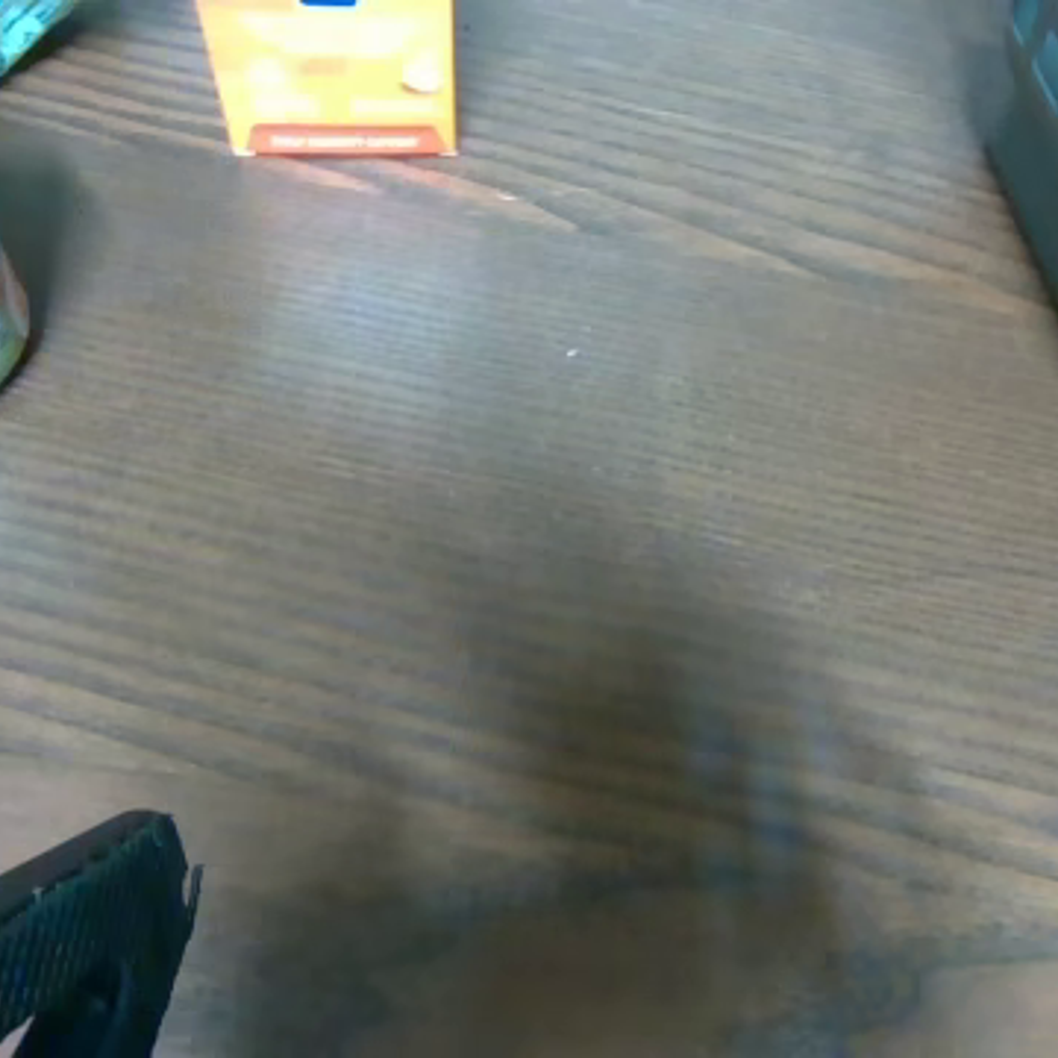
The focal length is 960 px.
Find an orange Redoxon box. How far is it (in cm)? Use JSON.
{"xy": [333, 69], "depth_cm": 27.0}
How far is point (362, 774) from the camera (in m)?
0.19
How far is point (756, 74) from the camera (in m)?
0.35
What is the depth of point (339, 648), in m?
0.21
